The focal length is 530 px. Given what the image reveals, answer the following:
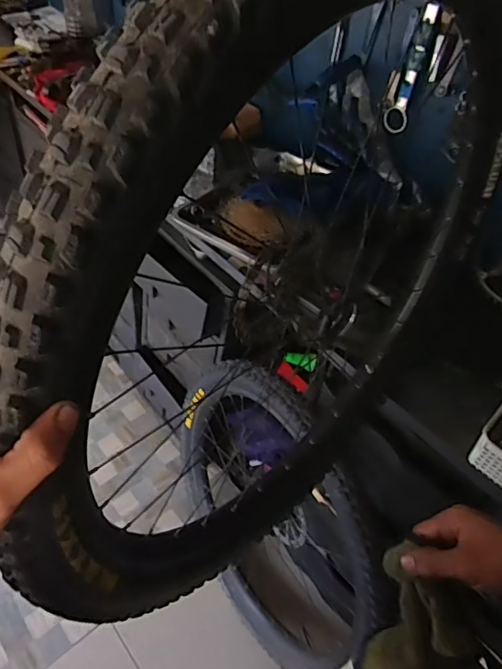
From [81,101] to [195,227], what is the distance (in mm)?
822

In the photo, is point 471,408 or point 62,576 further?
point 471,408

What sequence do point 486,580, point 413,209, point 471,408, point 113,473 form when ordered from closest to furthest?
point 486,580 → point 471,408 → point 413,209 → point 113,473

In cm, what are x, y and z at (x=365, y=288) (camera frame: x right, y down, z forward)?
(21.7, -8.9, 99.9)

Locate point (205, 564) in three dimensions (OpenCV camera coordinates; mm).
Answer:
(-55, 276, 651)

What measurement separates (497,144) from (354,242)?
0.582 m

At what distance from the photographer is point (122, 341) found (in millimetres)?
1779

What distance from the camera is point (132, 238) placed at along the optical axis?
0.273 m

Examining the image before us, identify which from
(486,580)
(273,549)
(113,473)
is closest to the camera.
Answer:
(486,580)

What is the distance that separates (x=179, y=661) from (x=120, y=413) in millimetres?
749

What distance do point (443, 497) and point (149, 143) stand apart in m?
0.806

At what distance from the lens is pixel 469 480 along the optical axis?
0.825m

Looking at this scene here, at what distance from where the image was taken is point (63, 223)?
0.244 m

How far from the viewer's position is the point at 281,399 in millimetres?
1048

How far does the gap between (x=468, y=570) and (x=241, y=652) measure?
1.099 meters

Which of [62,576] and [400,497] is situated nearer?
[62,576]

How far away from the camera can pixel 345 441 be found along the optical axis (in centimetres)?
97.5

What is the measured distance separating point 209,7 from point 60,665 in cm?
148.6

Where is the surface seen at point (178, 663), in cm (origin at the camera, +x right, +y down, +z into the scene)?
(-17.9, 81.0, 134.8)

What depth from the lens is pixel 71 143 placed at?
0.238 meters

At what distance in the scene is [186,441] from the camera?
57.13 inches

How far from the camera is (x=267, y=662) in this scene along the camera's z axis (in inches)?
54.00

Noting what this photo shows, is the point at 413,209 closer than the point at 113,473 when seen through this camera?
Yes
